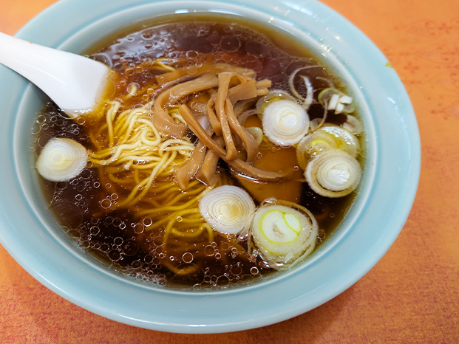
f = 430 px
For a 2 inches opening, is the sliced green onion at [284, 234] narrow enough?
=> yep
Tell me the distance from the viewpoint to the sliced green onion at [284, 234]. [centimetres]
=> 20.9 centimetres
